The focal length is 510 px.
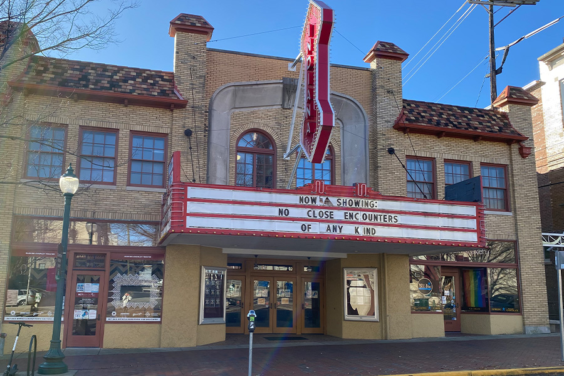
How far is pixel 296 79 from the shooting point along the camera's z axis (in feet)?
59.3

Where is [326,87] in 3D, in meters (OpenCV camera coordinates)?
(1.25, -2.81, 14.30)

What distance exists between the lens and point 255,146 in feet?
58.3

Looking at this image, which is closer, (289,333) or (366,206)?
(366,206)

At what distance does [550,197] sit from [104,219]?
64.6 ft

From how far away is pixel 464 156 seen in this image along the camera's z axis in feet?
64.6

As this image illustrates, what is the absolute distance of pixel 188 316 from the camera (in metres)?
15.5

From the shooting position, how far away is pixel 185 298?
15516 mm

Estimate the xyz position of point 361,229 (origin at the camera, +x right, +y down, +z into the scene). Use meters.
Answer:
(2.22, 1.16, 14.23)

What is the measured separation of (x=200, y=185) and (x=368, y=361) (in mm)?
6098

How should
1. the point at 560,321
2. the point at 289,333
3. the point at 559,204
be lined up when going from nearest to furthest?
the point at 560,321 → the point at 289,333 → the point at 559,204

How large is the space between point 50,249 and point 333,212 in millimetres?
8217

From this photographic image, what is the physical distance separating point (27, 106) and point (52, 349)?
307 inches

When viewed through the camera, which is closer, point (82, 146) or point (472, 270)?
point (82, 146)

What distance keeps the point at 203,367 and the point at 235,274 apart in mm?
6605

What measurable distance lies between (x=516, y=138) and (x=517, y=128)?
0.81 m

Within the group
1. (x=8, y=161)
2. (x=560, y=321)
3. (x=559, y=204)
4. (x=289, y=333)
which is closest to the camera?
(x=560, y=321)

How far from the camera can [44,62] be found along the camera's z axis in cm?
1611

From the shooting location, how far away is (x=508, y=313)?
19016 mm

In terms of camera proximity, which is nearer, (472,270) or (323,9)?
(323,9)

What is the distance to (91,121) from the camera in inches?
629

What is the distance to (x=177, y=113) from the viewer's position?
16672mm

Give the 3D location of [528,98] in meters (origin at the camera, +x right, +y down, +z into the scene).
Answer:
(10.00, -3.65, 20.78)
